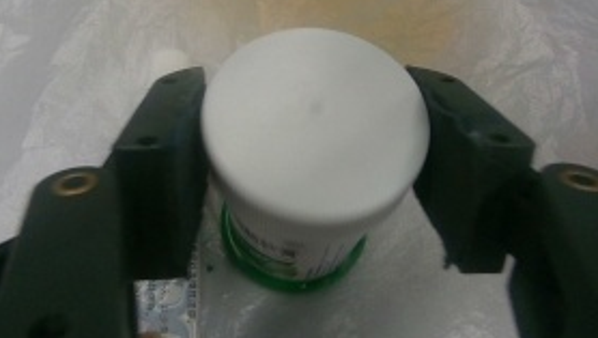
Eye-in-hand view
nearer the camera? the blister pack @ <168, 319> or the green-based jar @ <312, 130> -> The green-based jar.
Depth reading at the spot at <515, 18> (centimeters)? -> ~15.9 cm.
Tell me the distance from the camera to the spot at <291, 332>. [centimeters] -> ~11.4 cm.
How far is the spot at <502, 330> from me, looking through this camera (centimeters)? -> ~12.0 cm.
